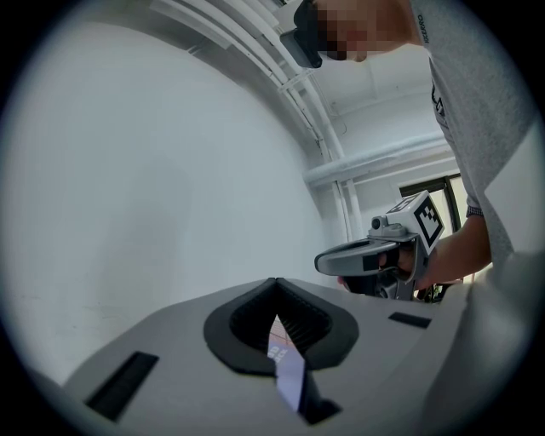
### Tell me the distance from the viewpoint to pixel (265, 94). Use m. Tell me briefly.
Its depth is about 1.24 m.

### Next: pixel (293, 139) or pixel (221, 166), which is closer to the camera? Tell me briefly.
Pixel (221, 166) sits closer.

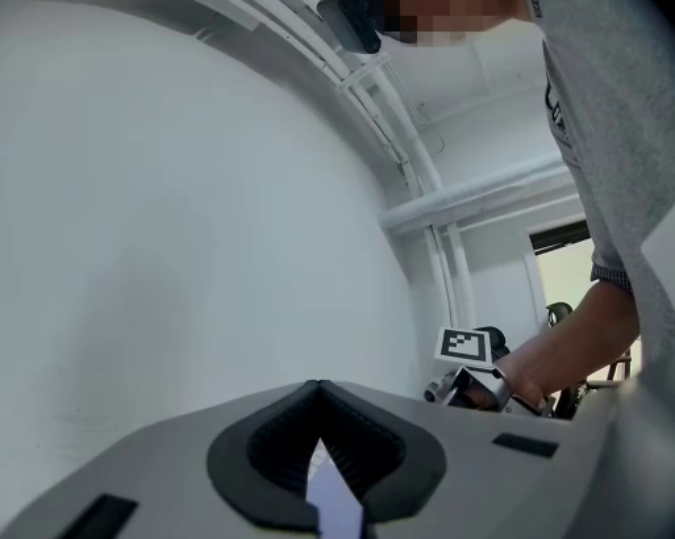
### Tell me the distance from the viewpoint to pixel (225, 180). Use m. Tell me briefly.
Its depth is about 0.56 m.

### Next: pixel (400, 228) or pixel (346, 375), which is closer to the camera? Tell me briefly.
Pixel (346, 375) sits closer.

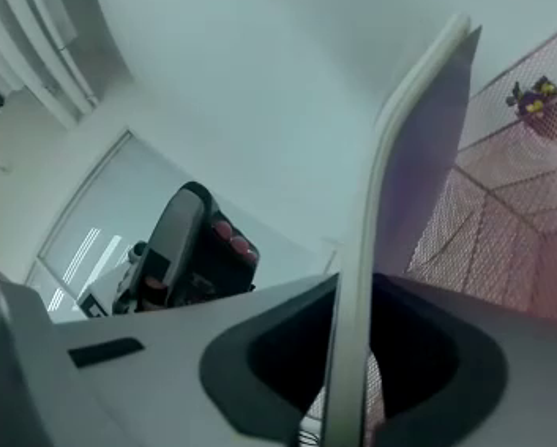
### Tell me the distance from the viewpoint to pixel (158, 169). Use m. Tell me briefly.
Its depth is about 1.49 m.

### Next: pixel (201, 286) or pixel (384, 48), which is closer to the camera? Tell me briefly.
Pixel (201, 286) sits closer.

